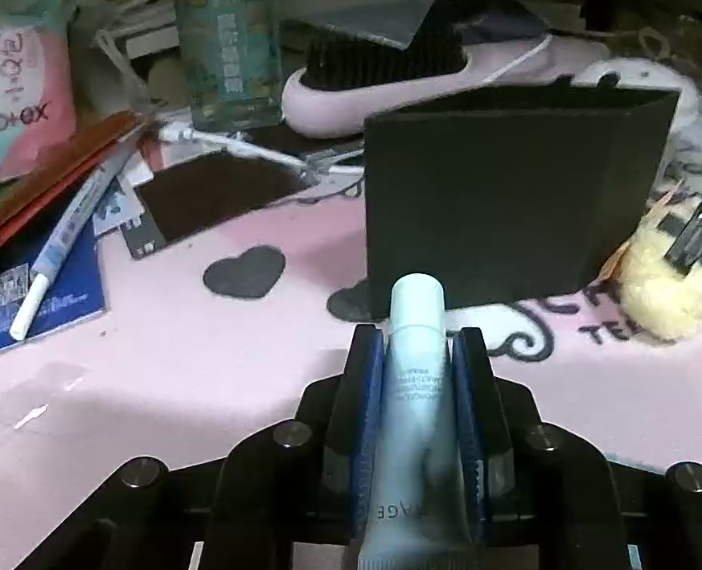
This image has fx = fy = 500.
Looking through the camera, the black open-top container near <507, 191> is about 12.0 cm away.
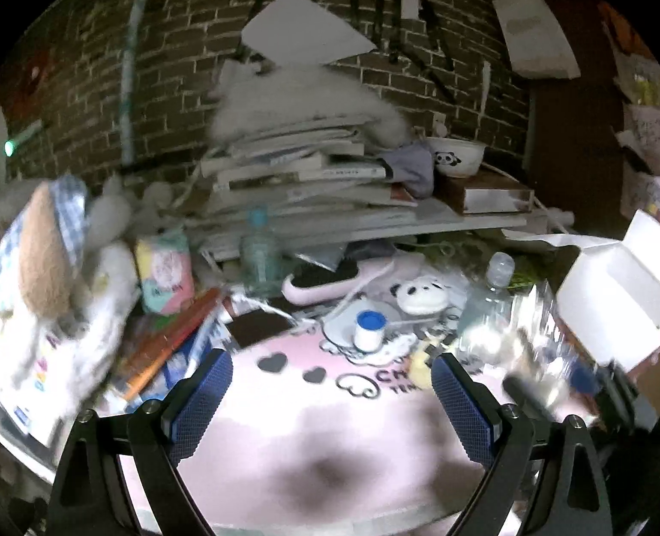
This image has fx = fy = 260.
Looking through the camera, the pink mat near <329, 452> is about 16.3 cm away.
